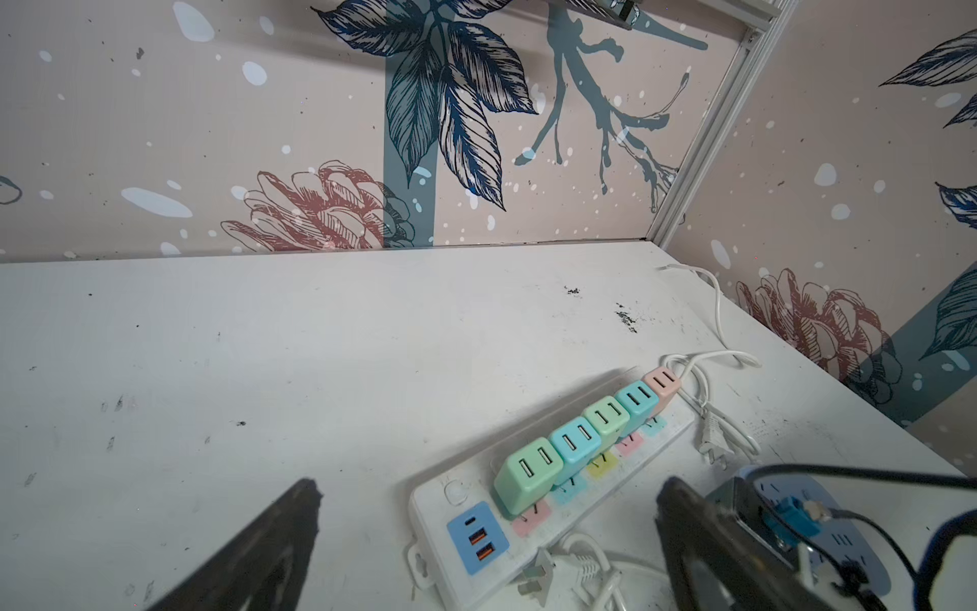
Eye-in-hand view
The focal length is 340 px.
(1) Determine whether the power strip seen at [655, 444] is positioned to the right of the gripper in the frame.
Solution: yes
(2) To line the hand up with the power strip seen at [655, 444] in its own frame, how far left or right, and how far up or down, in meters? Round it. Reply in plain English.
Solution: The alignment correction needed for the power strip seen at [655, 444] in the gripper's own frame is 0.17 m right and 0.18 m down.
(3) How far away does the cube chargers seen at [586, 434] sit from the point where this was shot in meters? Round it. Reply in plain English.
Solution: The camera is 0.27 m from the cube chargers seen at [586, 434].
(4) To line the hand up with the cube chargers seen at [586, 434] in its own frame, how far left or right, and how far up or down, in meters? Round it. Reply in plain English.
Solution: To center the cube chargers seen at [586, 434] on the tool axis, the gripper moves 0.08 m right and 0.12 m down.
